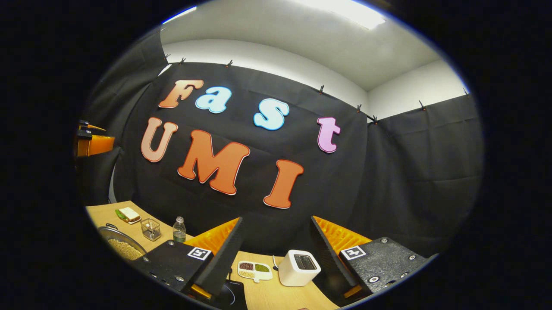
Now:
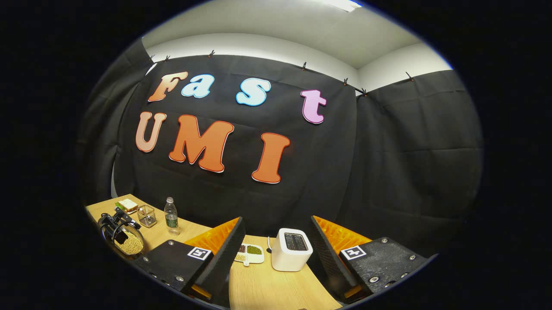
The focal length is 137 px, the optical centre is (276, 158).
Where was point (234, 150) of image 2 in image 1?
[248, 174]
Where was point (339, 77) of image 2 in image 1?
[352, 102]
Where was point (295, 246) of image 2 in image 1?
[304, 265]
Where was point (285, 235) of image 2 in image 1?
[294, 256]
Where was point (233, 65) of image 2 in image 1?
[251, 81]
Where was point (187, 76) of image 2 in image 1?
[203, 86]
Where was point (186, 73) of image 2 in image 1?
[202, 82]
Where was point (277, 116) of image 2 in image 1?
[294, 143]
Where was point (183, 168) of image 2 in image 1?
[191, 185]
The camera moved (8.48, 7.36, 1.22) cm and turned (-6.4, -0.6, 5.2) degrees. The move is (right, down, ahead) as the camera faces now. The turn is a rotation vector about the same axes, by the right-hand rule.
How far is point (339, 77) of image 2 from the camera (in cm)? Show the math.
Match in image 1: (352, 102)
Lens distortion: too large to triangulate
Depth ~ 133.0 cm
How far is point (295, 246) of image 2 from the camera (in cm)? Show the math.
Match in image 1: (304, 265)
Lens distortion: too large to triangulate
Depth ~ 40.5 cm
